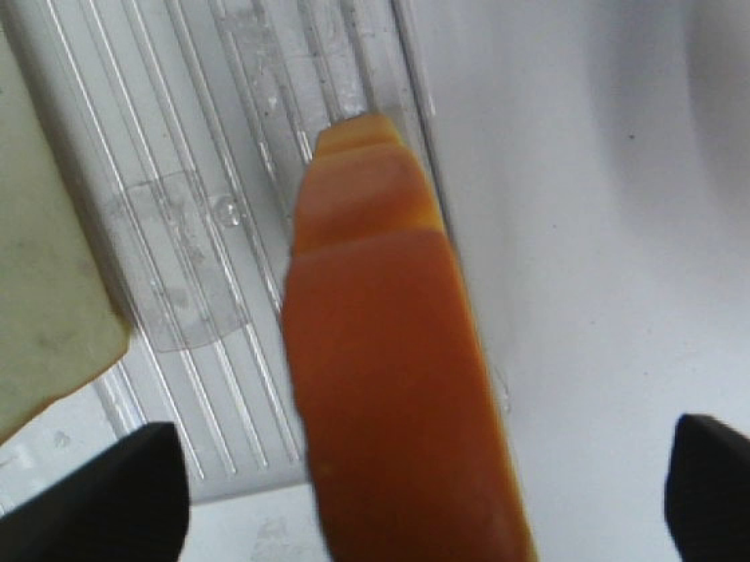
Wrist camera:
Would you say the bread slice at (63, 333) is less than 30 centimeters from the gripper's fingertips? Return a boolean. True
